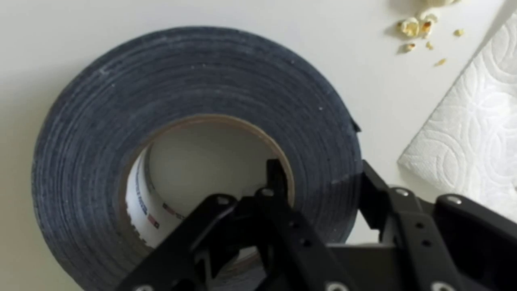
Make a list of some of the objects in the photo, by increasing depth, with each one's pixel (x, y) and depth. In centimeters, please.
popcorn piece: [410, 27]; 17.5 cm
popcorn piece: [428, 22]; 17.5 cm
white paper towel: [467, 147]; 20.0 cm

